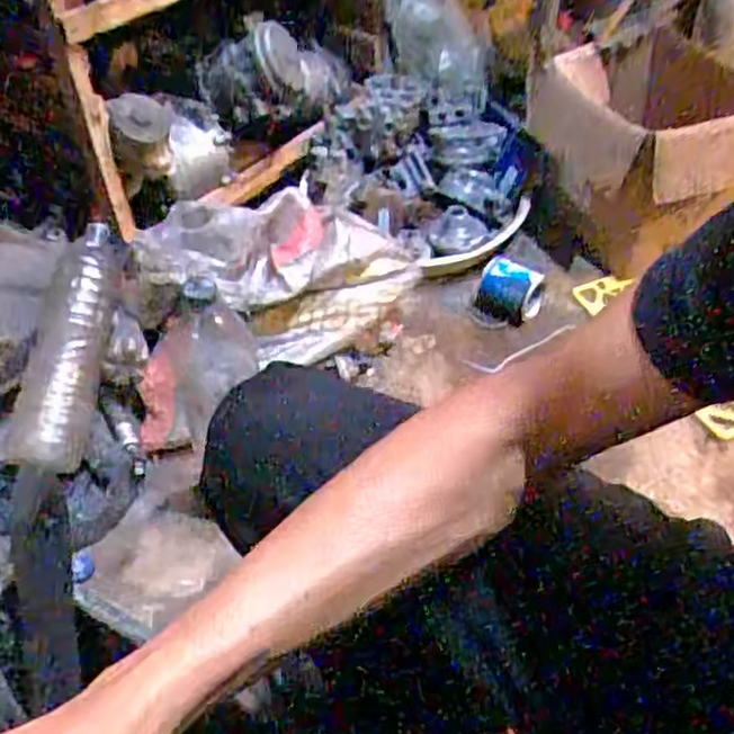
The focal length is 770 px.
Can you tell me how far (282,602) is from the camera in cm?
32.2

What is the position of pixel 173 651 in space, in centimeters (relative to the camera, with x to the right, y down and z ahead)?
(-7.7, 11.4, 30.8)

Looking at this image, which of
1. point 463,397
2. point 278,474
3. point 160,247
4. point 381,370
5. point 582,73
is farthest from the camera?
point 582,73

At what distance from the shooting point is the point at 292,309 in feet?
3.19

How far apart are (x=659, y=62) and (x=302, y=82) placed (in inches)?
22.79

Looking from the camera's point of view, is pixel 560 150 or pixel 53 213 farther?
pixel 560 150

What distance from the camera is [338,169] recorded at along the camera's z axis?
46.43 inches

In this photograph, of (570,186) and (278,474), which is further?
(570,186)

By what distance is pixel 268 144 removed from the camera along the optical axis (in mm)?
1203

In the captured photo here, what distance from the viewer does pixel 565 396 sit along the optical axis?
36.0 centimetres

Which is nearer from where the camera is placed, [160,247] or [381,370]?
[160,247]

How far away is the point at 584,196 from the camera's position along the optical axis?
1.24 metres

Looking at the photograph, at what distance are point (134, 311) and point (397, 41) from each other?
613 mm

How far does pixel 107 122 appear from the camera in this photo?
0.89 m

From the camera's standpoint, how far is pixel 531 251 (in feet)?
3.95

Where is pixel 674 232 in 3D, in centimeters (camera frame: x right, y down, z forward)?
(45.5, -19.9, 113.5)

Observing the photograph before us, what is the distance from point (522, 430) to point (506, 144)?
944mm

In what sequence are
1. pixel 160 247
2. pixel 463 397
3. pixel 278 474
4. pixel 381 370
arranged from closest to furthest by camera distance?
pixel 463 397, pixel 278 474, pixel 160 247, pixel 381 370

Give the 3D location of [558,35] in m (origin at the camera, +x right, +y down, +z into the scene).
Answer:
(0.346, -0.597, 1.384)

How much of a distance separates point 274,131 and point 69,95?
1.378 feet

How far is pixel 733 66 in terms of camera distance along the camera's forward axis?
1.30 m

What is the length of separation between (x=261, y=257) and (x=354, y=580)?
27.42 inches

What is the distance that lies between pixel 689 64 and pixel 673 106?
67mm
